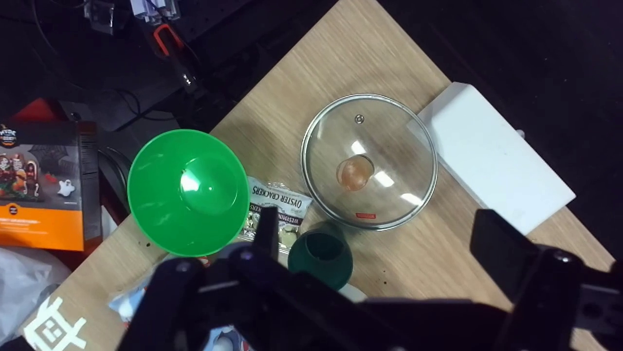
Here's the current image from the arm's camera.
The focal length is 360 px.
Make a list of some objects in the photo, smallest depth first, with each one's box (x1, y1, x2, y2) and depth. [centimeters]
1. white box: [418, 82, 575, 235]; 40.1 cm
2. glass pot lid: [301, 94, 438, 230]; 41.4 cm
3. dark green cup: [288, 222, 353, 291]; 46.3 cm
4. oyster crackers packet: [238, 176, 312, 254]; 48.2 cm
5. green plastic bowl: [128, 129, 250, 256]; 50.5 cm
6. white plastic bag: [0, 247, 71, 345]; 66.3 cm
7. orange and black box: [0, 122, 101, 251]; 68.1 cm

